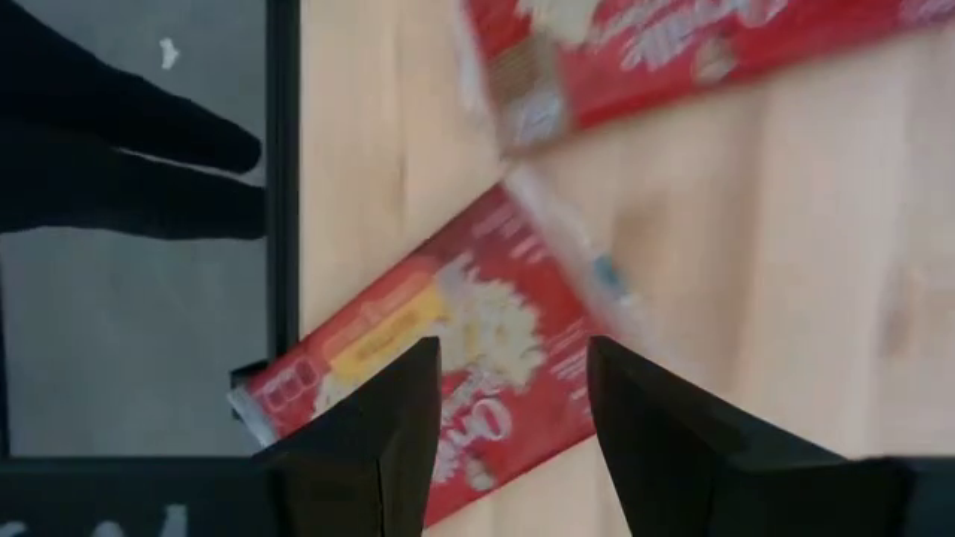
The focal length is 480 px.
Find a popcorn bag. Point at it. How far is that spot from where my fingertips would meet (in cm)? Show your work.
Where the fingertips would meet: at (520, 353), depth ≈ 10.9 cm
Popcorn bag: at (505, 288), depth ≈ 19.5 cm
Ahead = object depth - fingertip depth = 19.5 - 10.9 = 8.6 cm
Right of the fingertips ≈ 0.2 cm
Down from the fingertips ≈ -1.2 cm
Straight-line distance = √(ahead² + right² + down²) = √(8.6² + 0.2² + (-1.2)²) = 8.7 cm
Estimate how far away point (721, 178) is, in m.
0.179
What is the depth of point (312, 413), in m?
0.225
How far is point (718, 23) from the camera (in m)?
0.161
